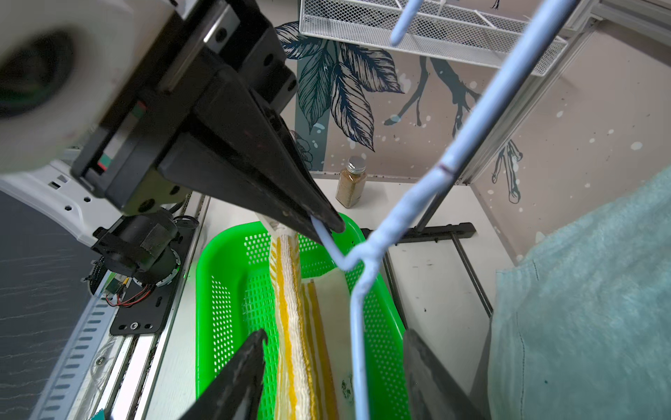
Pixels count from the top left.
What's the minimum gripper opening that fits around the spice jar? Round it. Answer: 0.06 metres wide.
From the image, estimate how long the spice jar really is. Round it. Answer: Around 0.12 metres, longest side.
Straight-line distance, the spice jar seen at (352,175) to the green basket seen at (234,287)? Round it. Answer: Estimated: 0.31 metres.
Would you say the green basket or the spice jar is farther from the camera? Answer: The spice jar is more distant.
